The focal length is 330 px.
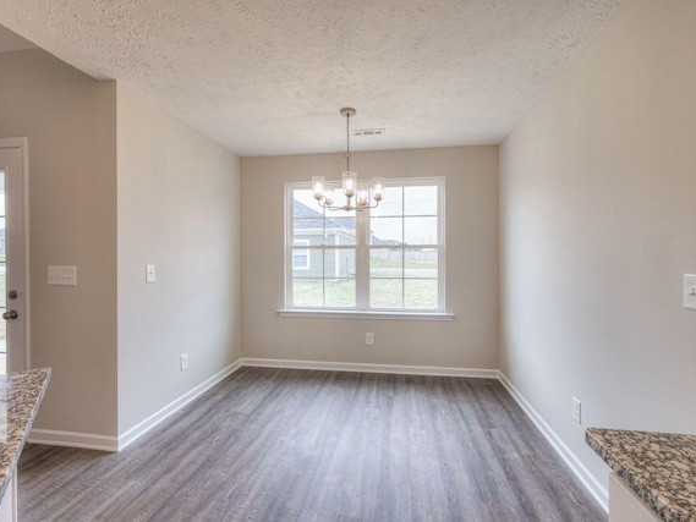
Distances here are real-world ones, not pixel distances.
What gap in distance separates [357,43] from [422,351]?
2927 millimetres

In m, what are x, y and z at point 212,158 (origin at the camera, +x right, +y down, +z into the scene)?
(-1.36, -1.03, 3.35)

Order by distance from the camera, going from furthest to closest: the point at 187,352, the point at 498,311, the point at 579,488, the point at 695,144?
1. the point at 498,311
2. the point at 187,352
3. the point at 579,488
4. the point at 695,144

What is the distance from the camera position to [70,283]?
221 cm

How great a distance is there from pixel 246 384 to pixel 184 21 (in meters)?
2.98

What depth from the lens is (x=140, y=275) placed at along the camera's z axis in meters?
2.38

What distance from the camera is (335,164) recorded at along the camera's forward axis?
12.4 ft

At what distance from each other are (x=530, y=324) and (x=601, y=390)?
0.99 meters

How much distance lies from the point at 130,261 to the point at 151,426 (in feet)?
4.07

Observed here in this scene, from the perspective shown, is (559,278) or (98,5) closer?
(98,5)

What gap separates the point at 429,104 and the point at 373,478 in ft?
8.53

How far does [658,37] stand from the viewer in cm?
134

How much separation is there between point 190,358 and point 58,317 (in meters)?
1.05

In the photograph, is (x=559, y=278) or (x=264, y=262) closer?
(x=559, y=278)

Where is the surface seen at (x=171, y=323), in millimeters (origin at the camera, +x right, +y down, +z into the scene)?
(-1447, 513, 2734)

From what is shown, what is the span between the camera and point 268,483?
1.88 m

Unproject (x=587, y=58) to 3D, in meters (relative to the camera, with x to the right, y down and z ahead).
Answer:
(1.32, -1.12, 1.85)

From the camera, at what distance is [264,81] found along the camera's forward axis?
87.9 inches

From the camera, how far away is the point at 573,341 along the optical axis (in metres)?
2.02

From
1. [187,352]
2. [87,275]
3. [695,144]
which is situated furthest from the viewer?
[187,352]

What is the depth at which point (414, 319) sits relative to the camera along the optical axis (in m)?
3.64

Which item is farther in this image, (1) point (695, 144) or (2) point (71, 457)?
(2) point (71, 457)

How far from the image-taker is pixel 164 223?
2.64 metres
